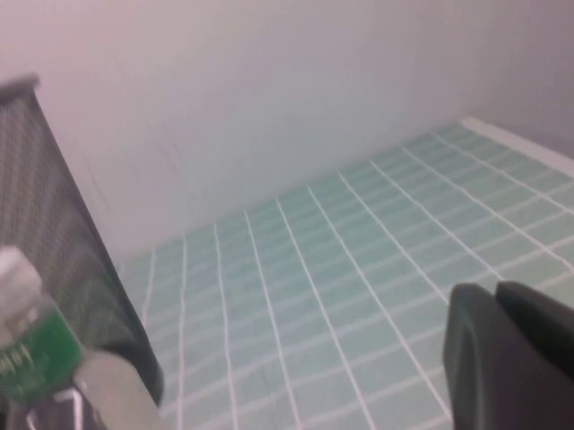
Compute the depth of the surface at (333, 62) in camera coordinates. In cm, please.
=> About 68.3 cm from the camera.
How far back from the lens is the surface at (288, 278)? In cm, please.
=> Its depth is about 54.8 cm.
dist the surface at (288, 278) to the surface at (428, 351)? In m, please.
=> ~0.191 m
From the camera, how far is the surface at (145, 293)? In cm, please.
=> It's about 63.6 cm away.
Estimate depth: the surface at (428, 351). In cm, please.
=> Approximately 38.9 cm.
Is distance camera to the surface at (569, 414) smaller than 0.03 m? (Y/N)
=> N.
